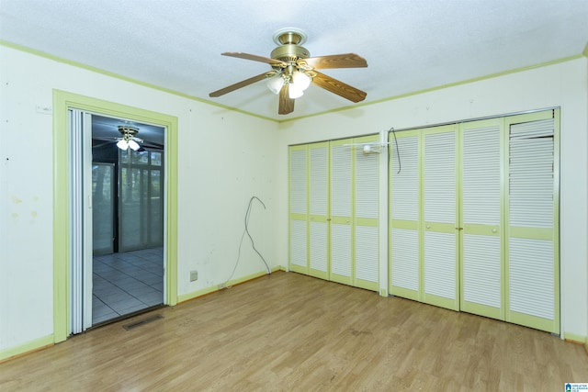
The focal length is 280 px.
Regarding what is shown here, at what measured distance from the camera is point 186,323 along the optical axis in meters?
2.82

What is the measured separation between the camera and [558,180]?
252 cm

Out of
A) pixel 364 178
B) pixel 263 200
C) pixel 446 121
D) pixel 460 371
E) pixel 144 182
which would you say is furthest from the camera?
pixel 144 182

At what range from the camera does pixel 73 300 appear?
2.56 meters

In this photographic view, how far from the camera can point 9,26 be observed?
1.96 metres

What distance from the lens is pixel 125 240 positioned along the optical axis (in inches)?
240

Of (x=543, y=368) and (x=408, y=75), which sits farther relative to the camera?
(x=408, y=75)

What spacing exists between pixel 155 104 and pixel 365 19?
2.39 m

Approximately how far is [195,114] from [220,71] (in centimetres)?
98

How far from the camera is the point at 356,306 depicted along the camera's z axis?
10.6ft

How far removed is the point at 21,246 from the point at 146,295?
1.57 m

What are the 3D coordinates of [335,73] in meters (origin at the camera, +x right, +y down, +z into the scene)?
(0.41, -1.21, 2.74)

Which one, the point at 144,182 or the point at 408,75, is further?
the point at 144,182

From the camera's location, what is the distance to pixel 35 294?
7.64ft

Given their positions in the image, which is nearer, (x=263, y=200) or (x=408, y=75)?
(x=408, y=75)

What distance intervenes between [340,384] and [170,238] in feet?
7.72

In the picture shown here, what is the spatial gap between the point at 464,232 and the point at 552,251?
0.71m

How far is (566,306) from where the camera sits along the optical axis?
2.47 meters

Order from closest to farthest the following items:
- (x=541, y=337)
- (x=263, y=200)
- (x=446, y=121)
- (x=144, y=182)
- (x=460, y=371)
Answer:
(x=460, y=371) → (x=541, y=337) → (x=446, y=121) → (x=263, y=200) → (x=144, y=182)

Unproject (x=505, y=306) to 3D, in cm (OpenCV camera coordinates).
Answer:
(214, 111, 279)

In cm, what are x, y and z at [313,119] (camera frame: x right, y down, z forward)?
(30, -117, 423)

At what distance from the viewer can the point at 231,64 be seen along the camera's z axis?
8.32ft

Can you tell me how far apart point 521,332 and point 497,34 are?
2.62m
